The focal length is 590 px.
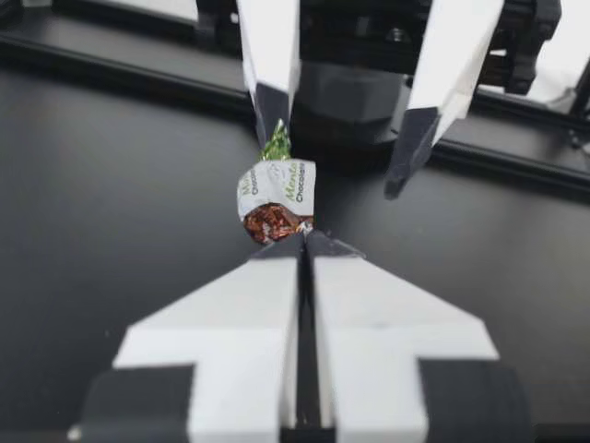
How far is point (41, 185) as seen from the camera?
47.7 cm

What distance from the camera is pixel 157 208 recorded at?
0.482 metres

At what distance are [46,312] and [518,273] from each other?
36.8cm

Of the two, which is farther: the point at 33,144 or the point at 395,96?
the point at 395,96

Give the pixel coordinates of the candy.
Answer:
[277,189]

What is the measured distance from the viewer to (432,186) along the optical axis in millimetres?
586

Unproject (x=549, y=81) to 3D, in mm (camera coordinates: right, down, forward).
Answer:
(317, -183, 787)

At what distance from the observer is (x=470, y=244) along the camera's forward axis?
1.715ft

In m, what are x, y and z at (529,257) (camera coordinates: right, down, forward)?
(0.192, 0.035, 0.523)

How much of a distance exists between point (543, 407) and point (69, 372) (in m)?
0.304

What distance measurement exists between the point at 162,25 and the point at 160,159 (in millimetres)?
305

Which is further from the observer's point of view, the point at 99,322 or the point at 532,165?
the point at 532,165

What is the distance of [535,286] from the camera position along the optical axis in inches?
19.37

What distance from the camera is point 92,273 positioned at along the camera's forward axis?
412 millimetres

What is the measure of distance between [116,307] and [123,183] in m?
0.142

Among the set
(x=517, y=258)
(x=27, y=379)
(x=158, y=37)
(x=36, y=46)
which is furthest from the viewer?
(x=158, y=37)

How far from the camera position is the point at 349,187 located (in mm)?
557

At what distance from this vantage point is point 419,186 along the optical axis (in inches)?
22.88
